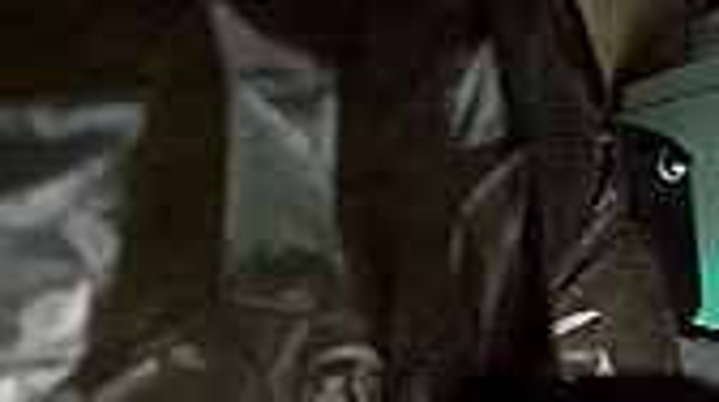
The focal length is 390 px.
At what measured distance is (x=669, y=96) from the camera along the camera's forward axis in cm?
75.7

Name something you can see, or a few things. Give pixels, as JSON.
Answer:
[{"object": "trash bag", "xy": [284, 177]}]

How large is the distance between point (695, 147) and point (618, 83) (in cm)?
30.5

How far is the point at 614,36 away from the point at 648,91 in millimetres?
198

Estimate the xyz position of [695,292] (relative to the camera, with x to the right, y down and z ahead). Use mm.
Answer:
(480, 132, 554)

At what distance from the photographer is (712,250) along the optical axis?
0.569m

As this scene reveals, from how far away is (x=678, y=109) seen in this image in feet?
2.405

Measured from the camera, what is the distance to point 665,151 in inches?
22.59

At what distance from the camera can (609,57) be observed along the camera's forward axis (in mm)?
906

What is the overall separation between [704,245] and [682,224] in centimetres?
5.1

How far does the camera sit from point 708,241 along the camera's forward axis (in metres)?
0.575

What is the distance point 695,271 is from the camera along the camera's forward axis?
56.0 centimetres

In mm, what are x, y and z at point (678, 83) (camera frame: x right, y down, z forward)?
(618, -229, 751)

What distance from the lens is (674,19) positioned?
3.204 ft
